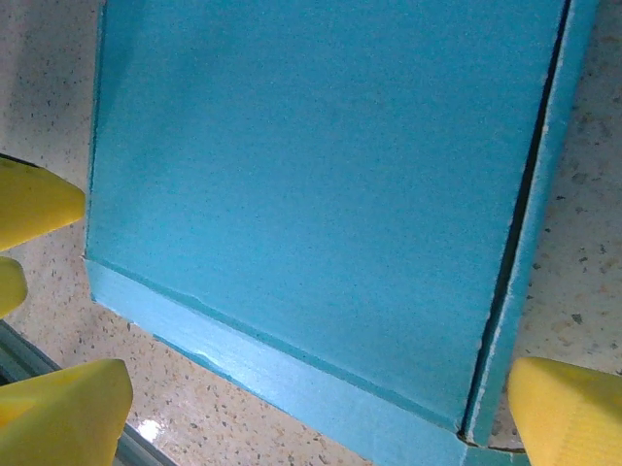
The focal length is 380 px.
Length of the straight line joining the spot at pixel (491, 213) and the spot at pixel (596, 274)? (in millimeters)
~42 millimeters.
Are the camera and the spot at pixel (165, 134) separated by more than 100 millimeters? Reply YES or NO.
YES.
Which sits closer to the camera, the spot at pixel (191, 43) or the spot at pixel (397, 101), in this frame?
The spot at pixel (397, 101).
How far into the scene is the spot at pixel (491, 213), counting from the camera? (in millimeters)
~91 millimeters.
Estimate depth: the spot at pixel (418, 30). (in millimeters)
~100 millimeters.
Tell me the distance from the viewpoint to the spot at pixel (444, 192). (in millimeters)
~97 millimeters.
